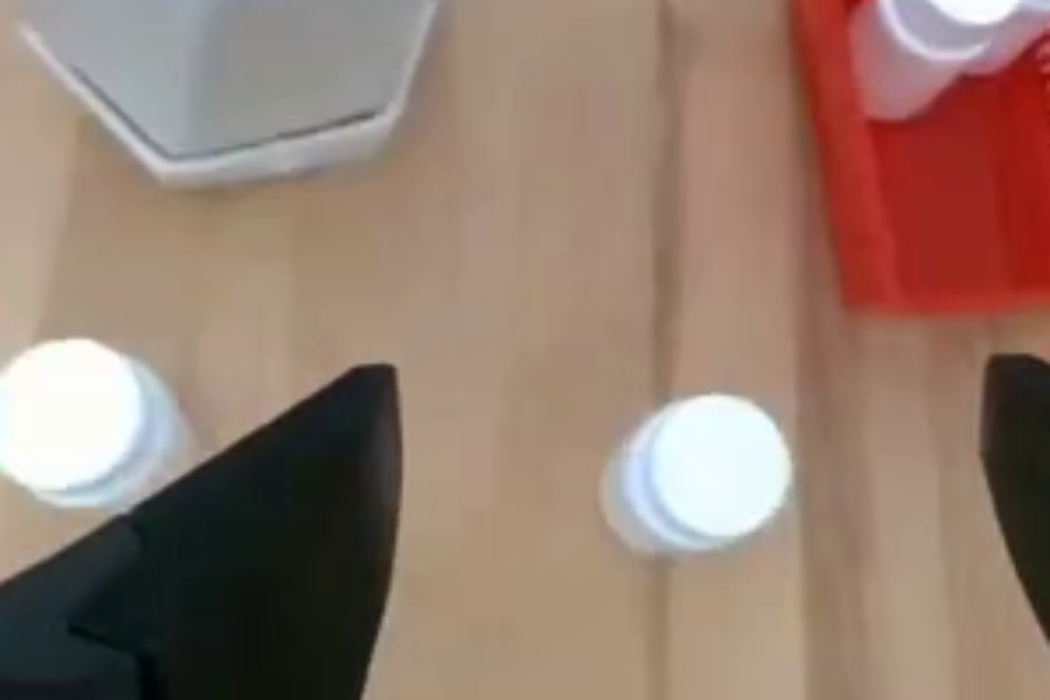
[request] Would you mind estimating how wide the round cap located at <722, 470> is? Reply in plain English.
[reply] 3.6 cm or so.
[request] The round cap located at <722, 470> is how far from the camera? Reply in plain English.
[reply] 28.2 cm or so.
